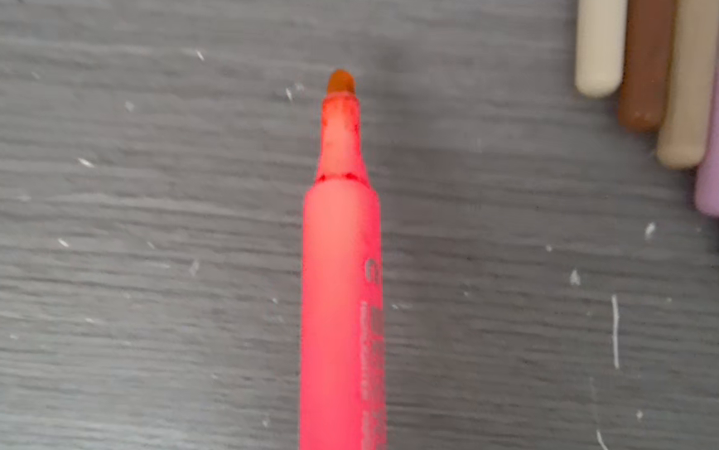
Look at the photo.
Operator: What distance separates point (639,231) from the camera?
Robot: approx. 137 millimeters
Operator: How much distance separates the camera from point (74,185)?
Robot: approx. 139 millimeters
Operator: Kindly provide the distance between point (614,414) and point (646,437).
Robot: approx. 9 millimeters
Operator: If I'm looking through this camera, how far away is point (646,437)?
Robot: approx. 135 millimeters
Operator: how far is it point (710,384) to point (163,7)
Robot: approx. 160 millimeters
Operator: What's the distance to point (381,49) from the camera position?
Robot: approx. 140 millimeters
